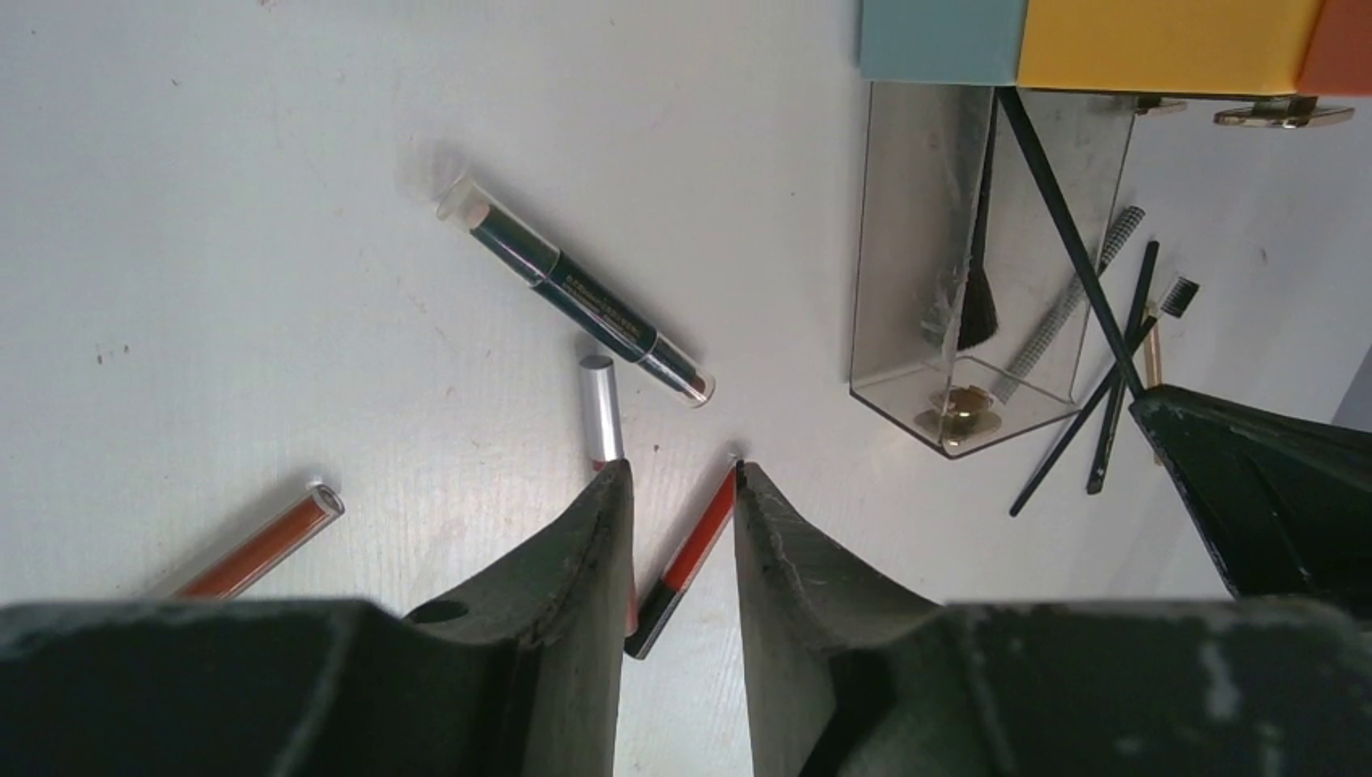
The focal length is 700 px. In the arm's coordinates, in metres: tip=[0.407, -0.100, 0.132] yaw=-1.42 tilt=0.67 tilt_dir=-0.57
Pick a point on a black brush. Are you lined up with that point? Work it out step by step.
Black brush: pixel (979, 324)
Going straight down, the gripper lands at: (528, 325)
Offset right in the image ≈ 0.207 m
Offset up in the image ≈ -0.024 m
Image right, in the arm's axes = (cos(yaw), sin(yaw)) = (cos(-1.42), sin(-1.42)) = (0.150, -0.989)
Image up, in the arm's axes = (-sin(yaw), cos(yaw)) = (0.989, 0.150)
Move = offset right × image right + offset up × image up = 0.207 × (0.150, -0.989) + (-0.024) × (0.989, 0.150) = (0.007, -0.208) m
Target = tip + move = (0.407, -0.100) + (0.007, -0.208) = (0.414, -0.308) m
Distance to move = √(0.007² + (-0.208)²) = 0.208 m
Lined up (within 0.02 m)? 0.208 ≥ 0.02, so no
